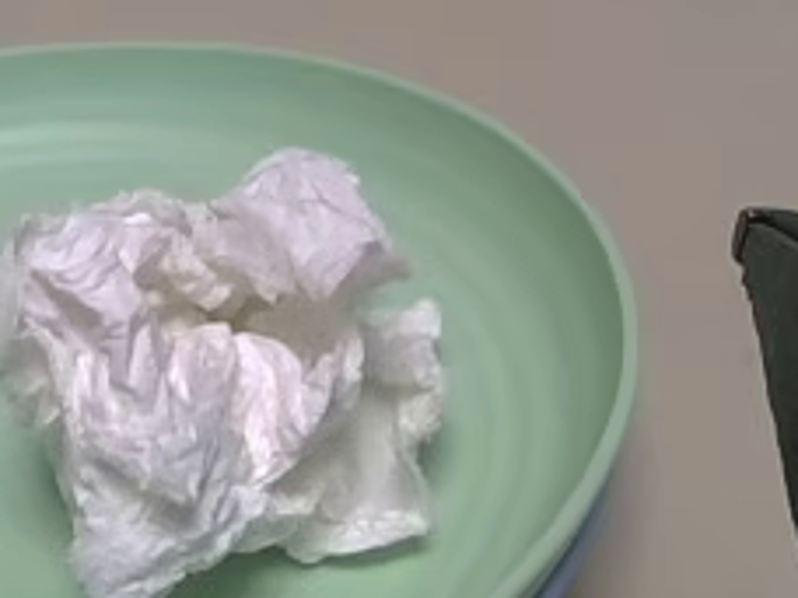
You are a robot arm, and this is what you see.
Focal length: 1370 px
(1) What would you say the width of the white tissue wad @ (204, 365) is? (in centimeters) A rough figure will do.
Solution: Looks like 4 cm.
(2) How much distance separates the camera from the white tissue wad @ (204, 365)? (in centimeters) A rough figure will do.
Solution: Somewhere near 16 cm.
